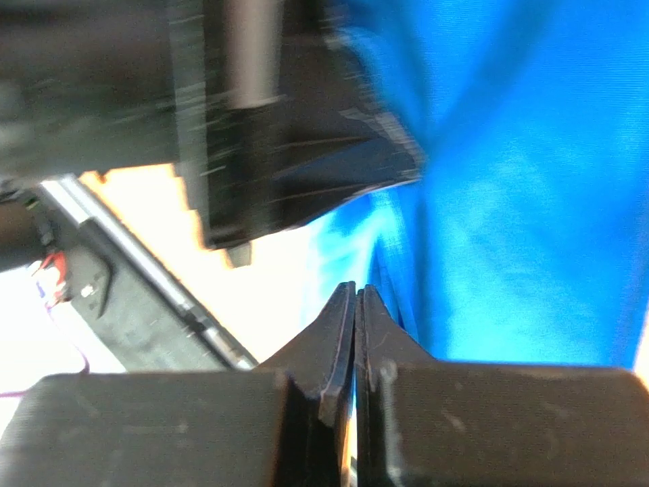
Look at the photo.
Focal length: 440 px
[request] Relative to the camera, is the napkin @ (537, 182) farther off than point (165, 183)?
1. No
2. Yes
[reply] 1
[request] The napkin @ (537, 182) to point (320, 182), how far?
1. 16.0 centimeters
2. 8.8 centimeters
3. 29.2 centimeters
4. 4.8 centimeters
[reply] 2
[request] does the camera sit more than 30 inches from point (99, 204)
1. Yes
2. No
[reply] 2
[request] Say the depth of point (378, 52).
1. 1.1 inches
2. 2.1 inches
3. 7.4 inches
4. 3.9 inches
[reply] 3
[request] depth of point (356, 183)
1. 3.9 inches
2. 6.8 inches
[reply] 2
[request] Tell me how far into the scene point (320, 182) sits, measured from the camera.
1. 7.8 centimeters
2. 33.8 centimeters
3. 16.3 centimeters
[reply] 3
